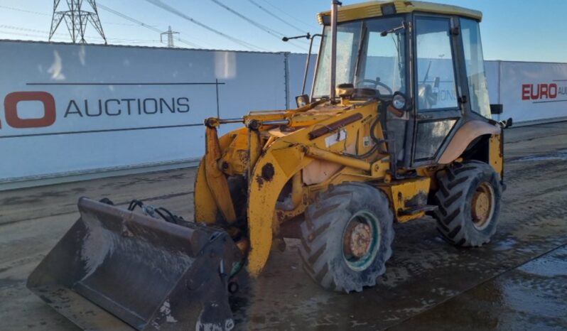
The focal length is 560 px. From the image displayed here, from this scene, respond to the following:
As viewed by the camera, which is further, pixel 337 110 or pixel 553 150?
pixel 553 150

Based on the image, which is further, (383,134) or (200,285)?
(383,134)

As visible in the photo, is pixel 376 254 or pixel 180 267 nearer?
pixel 180 267

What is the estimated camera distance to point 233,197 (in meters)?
5.16

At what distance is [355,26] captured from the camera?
587 cm

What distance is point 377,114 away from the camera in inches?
214

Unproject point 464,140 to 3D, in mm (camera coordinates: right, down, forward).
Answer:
(1876, -254, 5809)

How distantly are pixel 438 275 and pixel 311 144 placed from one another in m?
1.78

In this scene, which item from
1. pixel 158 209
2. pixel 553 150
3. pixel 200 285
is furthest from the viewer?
pixel 553 150

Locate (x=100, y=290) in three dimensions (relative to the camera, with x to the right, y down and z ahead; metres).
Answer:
(-1.49, 1.02, 4.55)

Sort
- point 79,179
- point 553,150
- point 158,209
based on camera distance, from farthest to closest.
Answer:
1. point 553,150
2. point 79,179
3. point 158,209

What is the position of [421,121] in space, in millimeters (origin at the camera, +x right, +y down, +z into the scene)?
(1372, -434, 5559)

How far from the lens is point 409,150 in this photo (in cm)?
551

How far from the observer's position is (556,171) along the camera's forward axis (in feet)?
36.0

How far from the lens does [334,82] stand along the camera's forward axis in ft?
17.6

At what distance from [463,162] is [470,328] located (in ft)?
8.34

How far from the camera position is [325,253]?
443 centimetres

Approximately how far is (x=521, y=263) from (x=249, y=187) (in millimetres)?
2978

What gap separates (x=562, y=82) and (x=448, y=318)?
897 inches

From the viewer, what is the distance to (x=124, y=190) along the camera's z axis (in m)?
10.3

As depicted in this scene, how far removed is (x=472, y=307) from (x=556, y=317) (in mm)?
619

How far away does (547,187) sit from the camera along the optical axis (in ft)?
30.5

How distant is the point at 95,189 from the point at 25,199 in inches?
49.3
